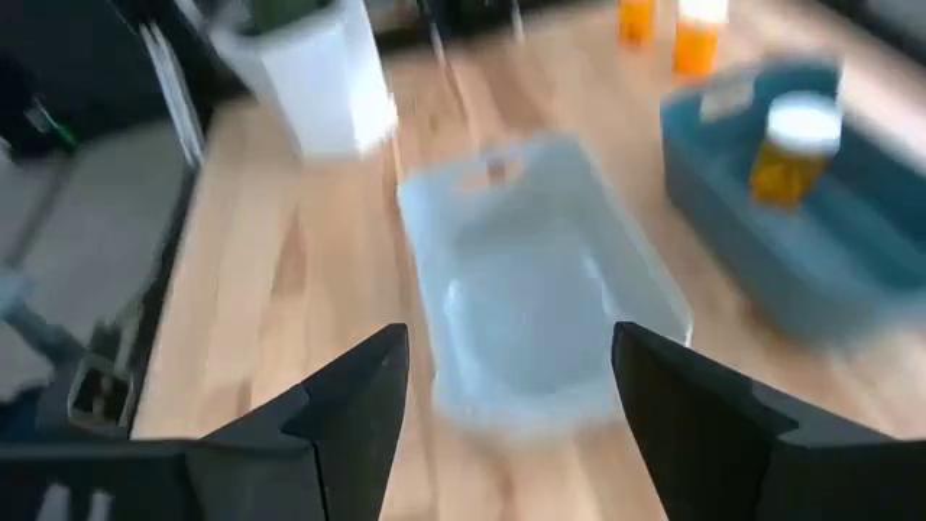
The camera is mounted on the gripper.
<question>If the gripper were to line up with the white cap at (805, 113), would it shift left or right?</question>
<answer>right</answer>
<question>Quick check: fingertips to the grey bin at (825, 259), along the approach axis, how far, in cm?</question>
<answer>21.6</answer>
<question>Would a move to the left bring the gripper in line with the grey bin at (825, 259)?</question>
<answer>nope</answer>
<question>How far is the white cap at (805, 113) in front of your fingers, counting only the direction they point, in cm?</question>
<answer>24.7</answer>
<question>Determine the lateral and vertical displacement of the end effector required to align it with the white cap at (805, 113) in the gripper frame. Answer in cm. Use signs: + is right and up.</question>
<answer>21.9, 3.8</answer>
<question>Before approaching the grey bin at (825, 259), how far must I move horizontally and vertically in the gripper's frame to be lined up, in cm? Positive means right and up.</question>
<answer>23.7, -6.0</answer>
